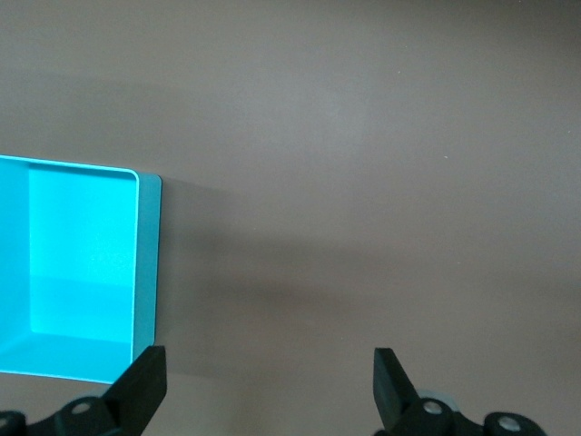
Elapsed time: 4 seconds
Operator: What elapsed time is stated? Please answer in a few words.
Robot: 4 seconds
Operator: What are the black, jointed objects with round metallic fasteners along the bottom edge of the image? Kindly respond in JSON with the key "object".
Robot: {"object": "gripper fingers"}
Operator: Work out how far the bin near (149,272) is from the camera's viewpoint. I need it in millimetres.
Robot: 557mm, roughly.
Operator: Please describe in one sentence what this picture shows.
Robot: The picture shows an empty bright blue bin, partly cut off at the left edge, on a plain grey-brown surface, with two black gripper fingers at the bottom.
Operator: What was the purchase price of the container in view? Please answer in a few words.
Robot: The photo cannot show that.
